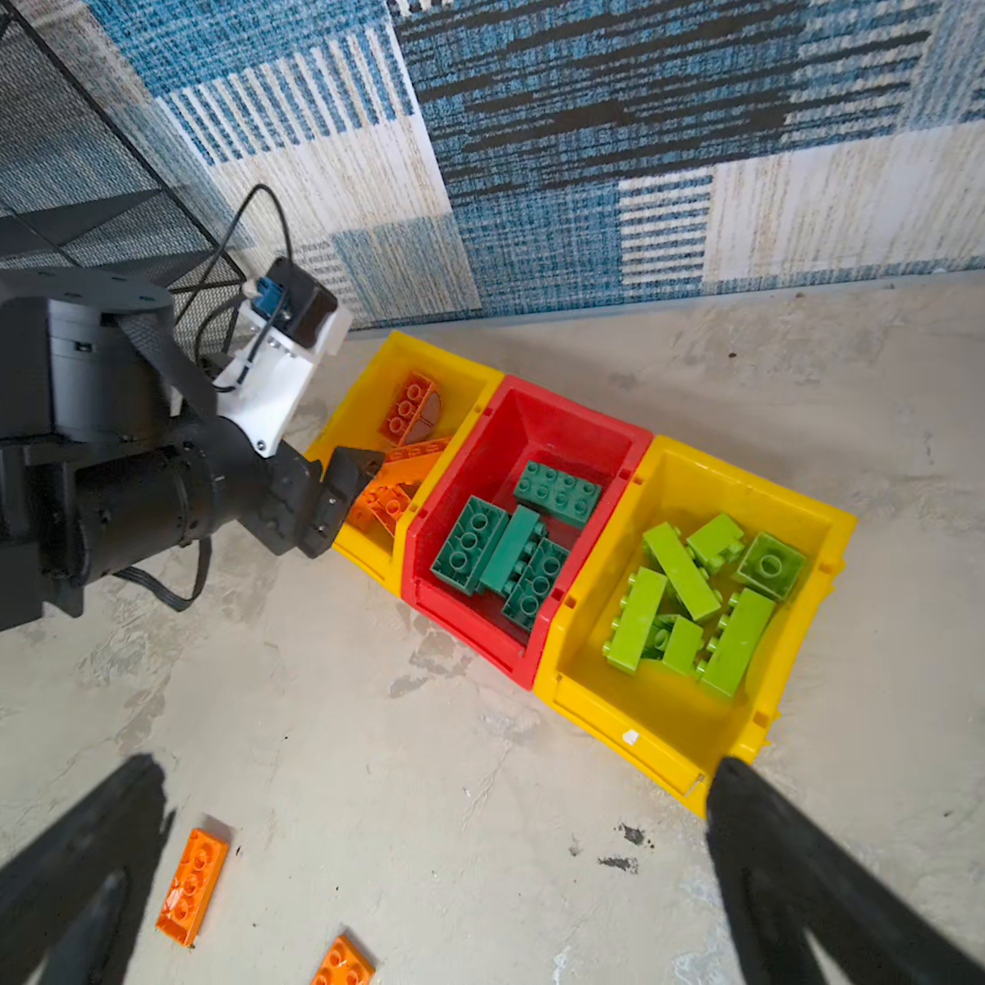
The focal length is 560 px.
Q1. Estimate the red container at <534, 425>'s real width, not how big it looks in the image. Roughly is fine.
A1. roughly 5 in

